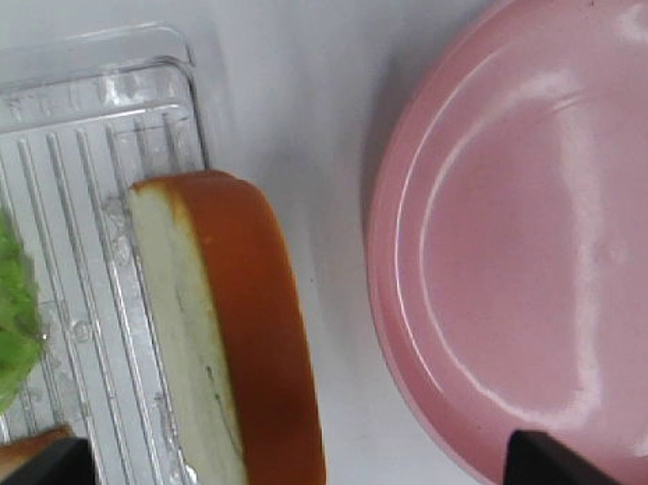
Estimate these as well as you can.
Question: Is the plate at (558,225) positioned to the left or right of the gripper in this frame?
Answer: Right

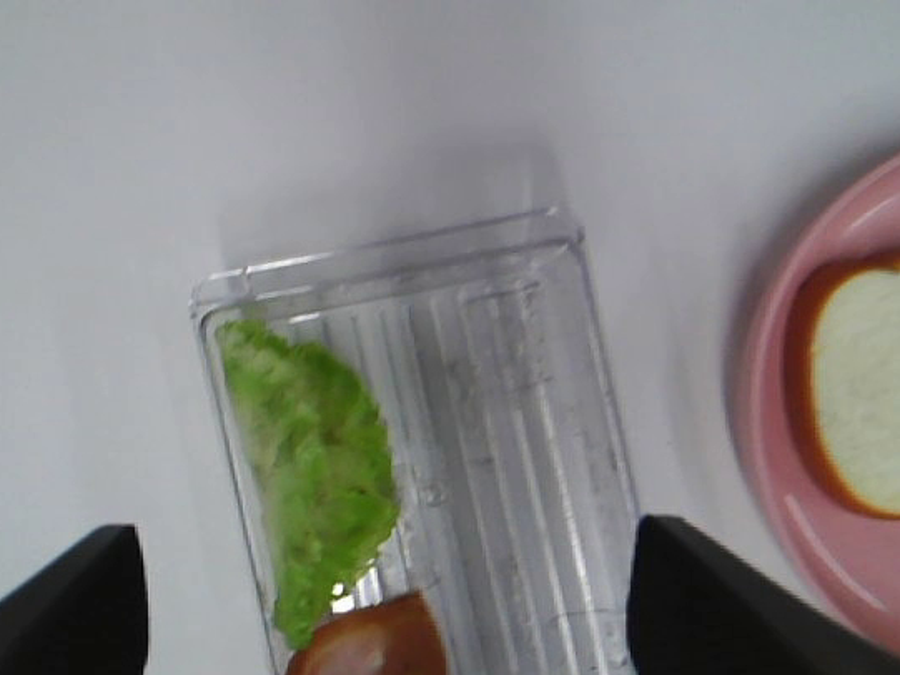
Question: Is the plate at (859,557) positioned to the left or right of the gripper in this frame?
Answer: Right

